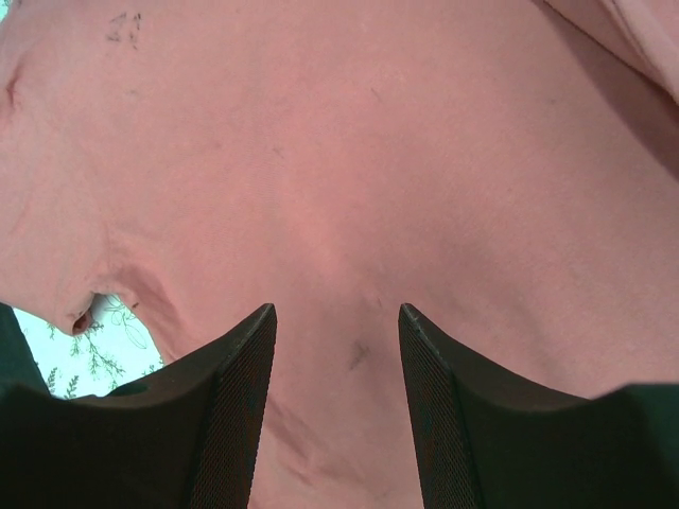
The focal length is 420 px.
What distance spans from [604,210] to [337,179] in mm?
119

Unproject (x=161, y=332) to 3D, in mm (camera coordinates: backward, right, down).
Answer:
(-245, -105, 43)

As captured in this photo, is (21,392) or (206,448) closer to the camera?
(21,392)

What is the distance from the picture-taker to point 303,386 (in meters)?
0.214

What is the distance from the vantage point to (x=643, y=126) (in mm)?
166

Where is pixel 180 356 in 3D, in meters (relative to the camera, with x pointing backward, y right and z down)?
(-0.240, -0.092, 0.056)

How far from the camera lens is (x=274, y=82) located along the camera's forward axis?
0.733 feet

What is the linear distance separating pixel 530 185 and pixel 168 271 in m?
0.199

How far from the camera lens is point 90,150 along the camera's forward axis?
0.881 ft

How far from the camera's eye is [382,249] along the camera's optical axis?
20.2cm

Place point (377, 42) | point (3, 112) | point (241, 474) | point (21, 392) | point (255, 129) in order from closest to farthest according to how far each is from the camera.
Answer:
point (21, 392), point (241, 474), point (377, 42), point (255, 129), point (3, 112)

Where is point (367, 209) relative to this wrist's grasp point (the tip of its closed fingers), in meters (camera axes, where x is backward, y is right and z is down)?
(-0.056, 0.015, -0.044)

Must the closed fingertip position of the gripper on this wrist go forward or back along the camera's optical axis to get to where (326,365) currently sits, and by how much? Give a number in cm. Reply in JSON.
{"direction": "forward", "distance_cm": 6.1}

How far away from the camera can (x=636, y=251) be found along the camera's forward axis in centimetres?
16.6

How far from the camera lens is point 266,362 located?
5.10 inches

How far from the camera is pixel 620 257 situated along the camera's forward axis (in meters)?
0.168

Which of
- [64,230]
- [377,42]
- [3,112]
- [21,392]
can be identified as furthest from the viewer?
[3,112]

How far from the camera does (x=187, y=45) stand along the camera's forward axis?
9.60 inches

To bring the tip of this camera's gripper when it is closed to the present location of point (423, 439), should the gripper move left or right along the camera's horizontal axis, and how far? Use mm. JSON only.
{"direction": "right", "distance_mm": 23}

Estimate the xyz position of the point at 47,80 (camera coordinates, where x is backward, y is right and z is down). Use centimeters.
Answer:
(-28.4, -20.1, -12.3)

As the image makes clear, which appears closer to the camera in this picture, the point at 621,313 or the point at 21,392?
the point at 21,392

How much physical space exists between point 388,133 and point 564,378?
13.5 cm

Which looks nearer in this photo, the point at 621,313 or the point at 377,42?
the point at 621,313

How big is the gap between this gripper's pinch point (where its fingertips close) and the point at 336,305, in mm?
60

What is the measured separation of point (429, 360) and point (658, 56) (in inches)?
5.87

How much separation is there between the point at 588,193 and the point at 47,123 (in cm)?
33.1

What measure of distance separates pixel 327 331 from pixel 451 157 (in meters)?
0.103
